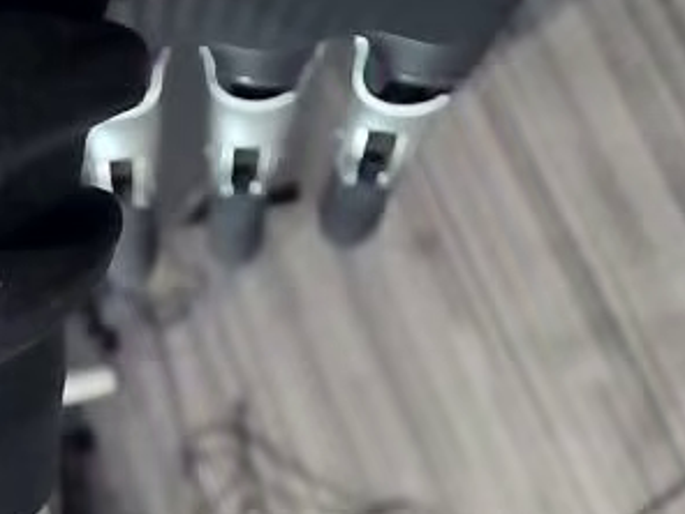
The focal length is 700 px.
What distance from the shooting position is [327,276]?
1029 millimetres

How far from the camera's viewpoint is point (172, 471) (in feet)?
4.634

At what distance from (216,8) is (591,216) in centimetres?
72.9

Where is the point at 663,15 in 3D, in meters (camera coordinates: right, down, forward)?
(0.263, -0.201, 0.712)

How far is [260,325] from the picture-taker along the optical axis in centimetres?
114.7

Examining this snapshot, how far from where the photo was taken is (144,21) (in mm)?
82

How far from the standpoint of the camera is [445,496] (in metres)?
0.940

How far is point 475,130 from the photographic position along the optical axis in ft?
2.769

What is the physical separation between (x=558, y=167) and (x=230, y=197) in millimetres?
673

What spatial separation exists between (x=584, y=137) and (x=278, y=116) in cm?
67.8

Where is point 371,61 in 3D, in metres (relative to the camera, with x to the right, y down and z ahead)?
(0.003, -0.027, 0.106)

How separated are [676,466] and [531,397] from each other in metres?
0.151

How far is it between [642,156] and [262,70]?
679 millimetres

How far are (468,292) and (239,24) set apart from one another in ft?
2.638

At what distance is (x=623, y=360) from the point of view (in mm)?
768

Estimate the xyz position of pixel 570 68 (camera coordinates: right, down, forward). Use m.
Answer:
(0.208, -0.174, 0.770)

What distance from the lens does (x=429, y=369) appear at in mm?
929

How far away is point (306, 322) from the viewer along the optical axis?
1.070 m
